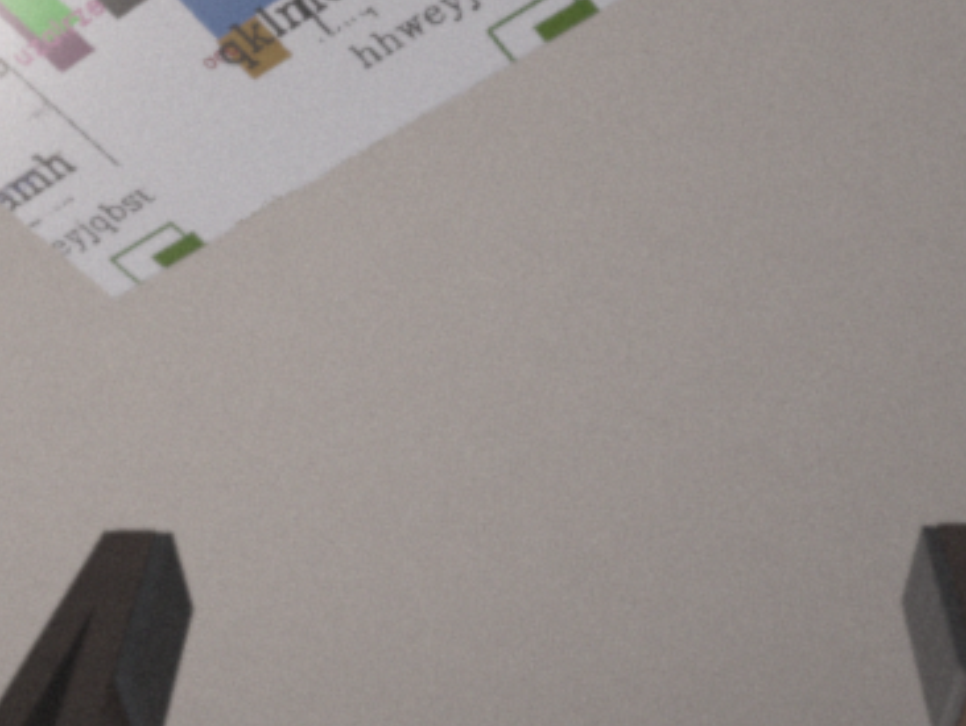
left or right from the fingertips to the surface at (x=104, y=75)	left
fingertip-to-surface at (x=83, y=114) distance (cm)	43
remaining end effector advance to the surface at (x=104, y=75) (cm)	34
